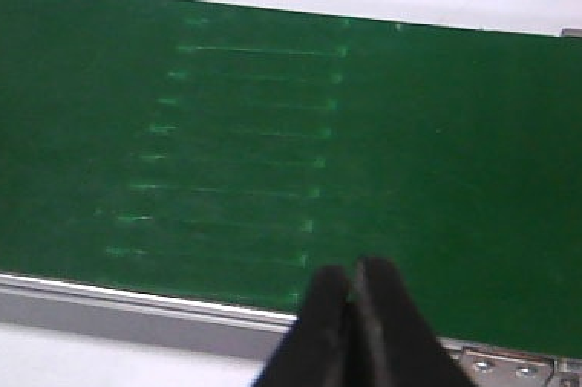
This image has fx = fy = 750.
[request] The gripper needs to line up with the green conveyor belt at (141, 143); what side-to-side move does that take (m)?
[reply] left 0.093
[request] How far forward until the jaws are level with the green conveyor belt (m)?
[reply] 0.203
